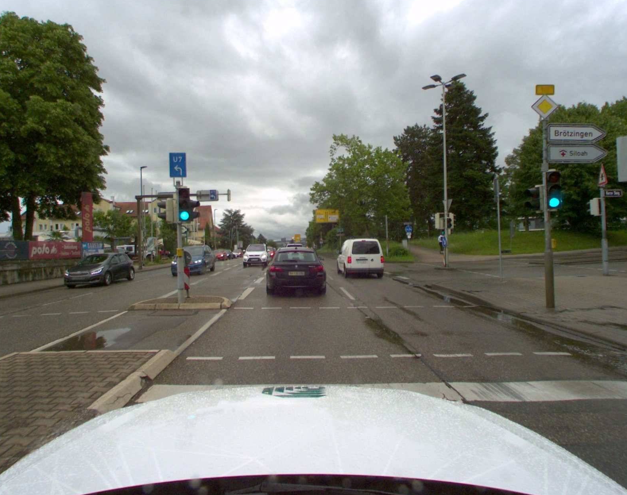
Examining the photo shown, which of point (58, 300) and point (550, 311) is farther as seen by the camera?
point (58, 300)

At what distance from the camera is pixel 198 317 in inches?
320

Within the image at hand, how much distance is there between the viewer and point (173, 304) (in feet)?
30.4

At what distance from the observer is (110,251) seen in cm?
2722

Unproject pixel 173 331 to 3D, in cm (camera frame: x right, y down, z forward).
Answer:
(-257, 150, 686)

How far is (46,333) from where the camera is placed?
669 centimetres

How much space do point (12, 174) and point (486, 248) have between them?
3887 centimetres

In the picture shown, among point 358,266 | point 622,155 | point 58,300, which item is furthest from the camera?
point 622,155

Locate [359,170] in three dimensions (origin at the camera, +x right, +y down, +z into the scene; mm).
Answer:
(4626, -7937, 40378)

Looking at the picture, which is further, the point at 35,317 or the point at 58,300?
the point at 58,300

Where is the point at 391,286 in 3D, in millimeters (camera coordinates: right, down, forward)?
(2712, 1340, 13924)

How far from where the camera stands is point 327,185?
141 feet

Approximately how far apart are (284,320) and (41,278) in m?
17.5

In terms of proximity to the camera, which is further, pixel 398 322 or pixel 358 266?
pixel 358 266

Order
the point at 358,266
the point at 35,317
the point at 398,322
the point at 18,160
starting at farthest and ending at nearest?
the point at 18,160 > the point at 358,266 > the point at 35,317 > the point at 398,322

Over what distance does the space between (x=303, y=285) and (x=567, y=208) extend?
3883cm

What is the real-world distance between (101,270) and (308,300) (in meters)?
11.0

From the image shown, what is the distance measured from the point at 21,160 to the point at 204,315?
22029 mm

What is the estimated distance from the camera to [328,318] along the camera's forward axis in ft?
26.2

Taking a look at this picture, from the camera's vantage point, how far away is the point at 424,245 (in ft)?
154

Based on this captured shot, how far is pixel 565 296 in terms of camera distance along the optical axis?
1005cm

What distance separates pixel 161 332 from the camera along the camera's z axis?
6739 mm

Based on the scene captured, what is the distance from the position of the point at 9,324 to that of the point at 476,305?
10.6m
